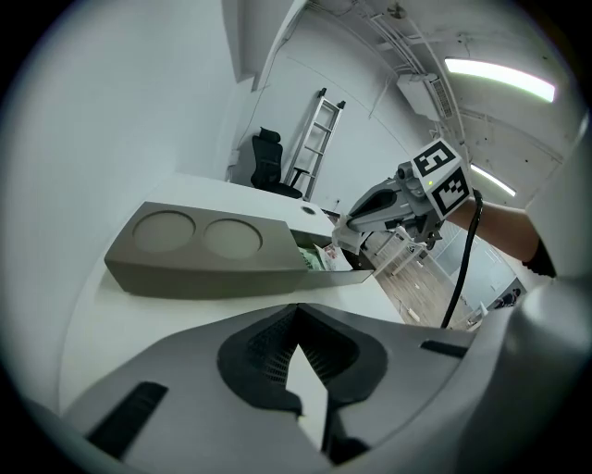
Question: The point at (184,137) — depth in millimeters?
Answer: about 356 mm

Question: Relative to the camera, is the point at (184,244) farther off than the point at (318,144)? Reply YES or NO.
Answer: NO

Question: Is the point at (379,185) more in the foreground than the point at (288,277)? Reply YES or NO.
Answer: NO

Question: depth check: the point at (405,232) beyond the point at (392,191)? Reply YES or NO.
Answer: YES

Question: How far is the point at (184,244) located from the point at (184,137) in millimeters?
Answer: about 510 mm

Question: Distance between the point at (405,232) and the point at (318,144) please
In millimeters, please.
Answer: about 1823 mm

